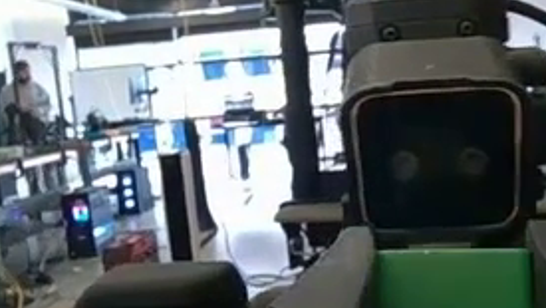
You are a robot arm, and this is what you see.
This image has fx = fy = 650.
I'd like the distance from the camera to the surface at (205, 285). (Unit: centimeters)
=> 16.5 centimeters
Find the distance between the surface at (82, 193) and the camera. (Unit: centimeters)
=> 490.2 centimeters
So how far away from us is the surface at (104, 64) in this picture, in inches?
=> 201.1 inches
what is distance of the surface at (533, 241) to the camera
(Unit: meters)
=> 0.093 meters
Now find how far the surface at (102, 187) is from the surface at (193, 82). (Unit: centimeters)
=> 103.1 centimeters
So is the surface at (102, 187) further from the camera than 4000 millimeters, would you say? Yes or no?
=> Yes
